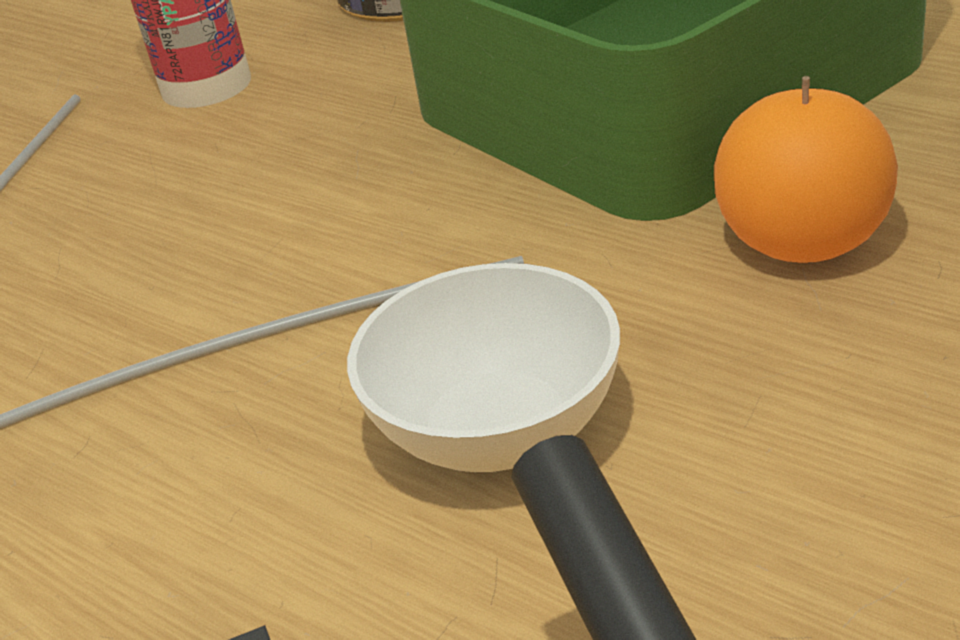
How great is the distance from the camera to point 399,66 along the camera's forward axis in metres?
0.687

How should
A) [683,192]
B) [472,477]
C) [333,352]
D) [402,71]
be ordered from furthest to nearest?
[402,71], [683,192], [333,352], [472,477]

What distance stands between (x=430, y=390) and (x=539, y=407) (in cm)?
4.1

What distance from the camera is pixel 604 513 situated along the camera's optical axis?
31.1cm

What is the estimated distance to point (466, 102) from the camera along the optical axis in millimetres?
591

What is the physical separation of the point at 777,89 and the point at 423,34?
16.5 centimetres

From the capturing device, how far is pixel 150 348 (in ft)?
1.684

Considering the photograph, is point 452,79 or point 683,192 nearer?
point 683,192

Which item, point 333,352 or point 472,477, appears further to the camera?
point 333,352

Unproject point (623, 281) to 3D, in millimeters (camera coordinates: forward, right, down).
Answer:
(504, 57, -15)

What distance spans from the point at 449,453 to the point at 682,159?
0.186 m

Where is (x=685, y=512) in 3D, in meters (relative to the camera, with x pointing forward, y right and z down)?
(0.402, 0.065, 0.061)

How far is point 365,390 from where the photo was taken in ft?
1.398

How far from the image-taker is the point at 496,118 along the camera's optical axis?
0.578 meters

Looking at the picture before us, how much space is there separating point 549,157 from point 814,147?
0.137 metres

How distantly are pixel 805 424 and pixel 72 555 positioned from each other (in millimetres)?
249

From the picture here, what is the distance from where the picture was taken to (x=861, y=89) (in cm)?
58.0

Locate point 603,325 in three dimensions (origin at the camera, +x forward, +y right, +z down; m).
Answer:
(0.433, 0.042, 0.002)

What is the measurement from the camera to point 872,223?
0.471m

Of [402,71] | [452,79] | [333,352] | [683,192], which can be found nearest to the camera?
[333,352]

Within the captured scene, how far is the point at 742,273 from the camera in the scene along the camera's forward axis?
49.8cm

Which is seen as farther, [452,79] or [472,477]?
[452,79]

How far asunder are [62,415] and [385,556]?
158 millimetres
